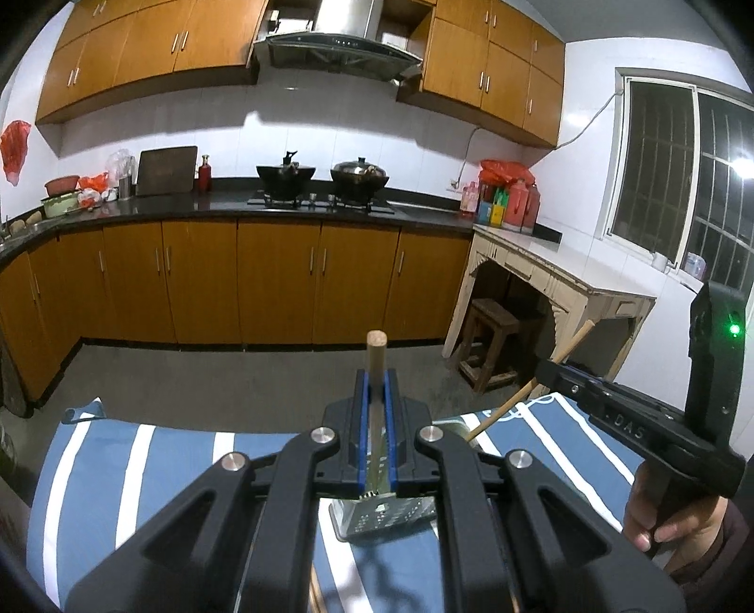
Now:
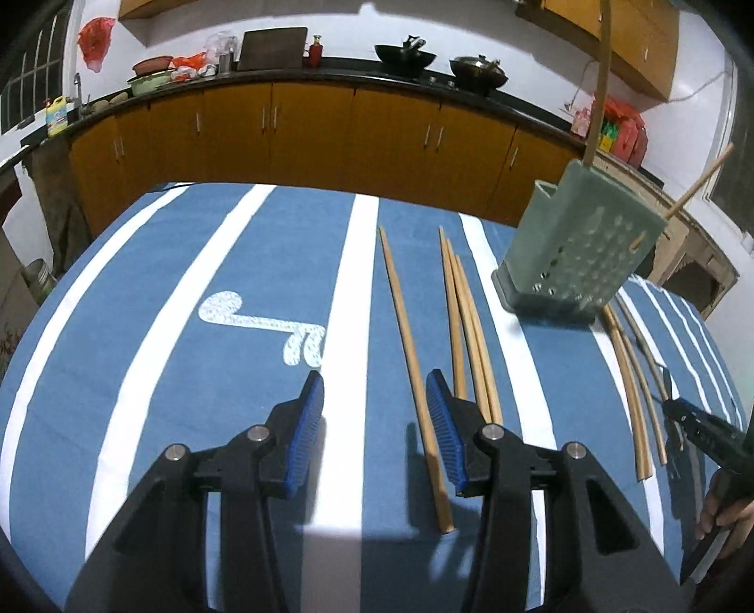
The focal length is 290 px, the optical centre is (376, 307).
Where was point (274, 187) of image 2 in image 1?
[153, 430]
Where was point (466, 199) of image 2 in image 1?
[361, 316]
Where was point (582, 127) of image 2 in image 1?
[471, 202]
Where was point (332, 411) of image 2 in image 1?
out of view
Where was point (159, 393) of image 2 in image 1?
out of view
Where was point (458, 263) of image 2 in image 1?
hidden
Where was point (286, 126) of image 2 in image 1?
[179, 267]
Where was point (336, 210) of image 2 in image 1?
[201, 461]
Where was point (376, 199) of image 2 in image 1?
[232, 439]
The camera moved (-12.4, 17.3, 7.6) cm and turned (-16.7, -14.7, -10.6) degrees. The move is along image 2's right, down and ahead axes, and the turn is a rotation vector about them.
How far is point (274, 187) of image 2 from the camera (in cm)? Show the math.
In image 1: (153, 430)
Lens distortion: too large to triangulate
Estimated depth ≈ 32.4 cm
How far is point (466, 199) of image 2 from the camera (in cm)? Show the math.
In image 1: (361, 316)
Lens distortion: too large to triangulate
Estimated depth ≈ 135.8 cm
